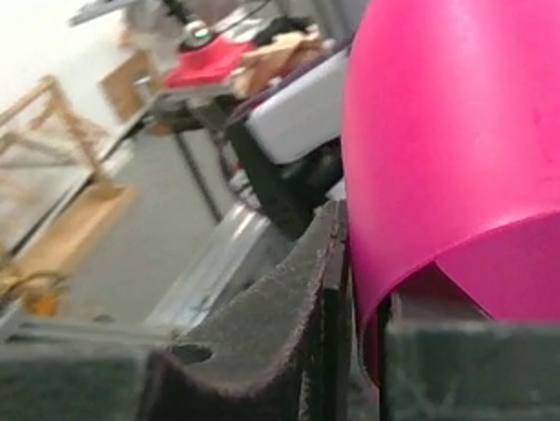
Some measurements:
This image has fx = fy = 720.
Input: Estimate depth: the point at (101,243). [feet]
Output: About 9.4ft
Input: How much distance separates the camera from the point at (82,177) in feet?
Output: About 10.2ft
Input: Tell me how far into the scene the point at (148,241) sits, measured from the camera. [feet]
Output: About 9.1ft
